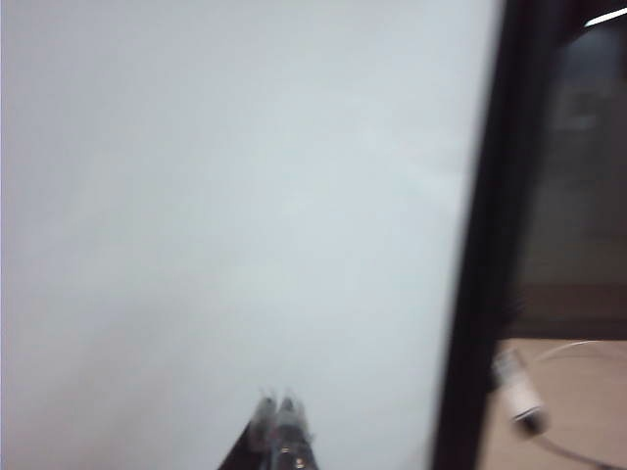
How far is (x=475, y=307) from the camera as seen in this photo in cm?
31.3

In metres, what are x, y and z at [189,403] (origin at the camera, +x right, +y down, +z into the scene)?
(-0.104, 0.137, 0.361)

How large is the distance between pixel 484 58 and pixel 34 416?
0.43 meters

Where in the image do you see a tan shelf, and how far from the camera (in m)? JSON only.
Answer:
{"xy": [578, 412], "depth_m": 1.623}

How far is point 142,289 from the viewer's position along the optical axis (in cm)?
33.7

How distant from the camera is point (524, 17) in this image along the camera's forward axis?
259mm

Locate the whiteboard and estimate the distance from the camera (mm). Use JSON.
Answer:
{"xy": [236, 196], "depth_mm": 316}

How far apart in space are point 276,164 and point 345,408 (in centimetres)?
20.0

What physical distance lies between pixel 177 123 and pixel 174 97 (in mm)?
17

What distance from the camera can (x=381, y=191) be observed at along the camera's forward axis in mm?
309

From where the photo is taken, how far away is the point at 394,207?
0.31 m

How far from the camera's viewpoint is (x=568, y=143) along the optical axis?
6.194 feet

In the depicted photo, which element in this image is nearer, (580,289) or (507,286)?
(507,286)

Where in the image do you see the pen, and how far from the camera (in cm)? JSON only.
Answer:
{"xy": [518, 391], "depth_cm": 30.6}

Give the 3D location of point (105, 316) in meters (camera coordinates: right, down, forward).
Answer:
(-0.164, 0.064, 0.345)

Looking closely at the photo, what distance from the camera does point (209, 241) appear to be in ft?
1.07

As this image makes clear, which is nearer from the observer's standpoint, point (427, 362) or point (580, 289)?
point (427, 362)

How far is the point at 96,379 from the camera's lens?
1.176 feet

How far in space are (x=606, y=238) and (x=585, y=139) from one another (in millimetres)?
468
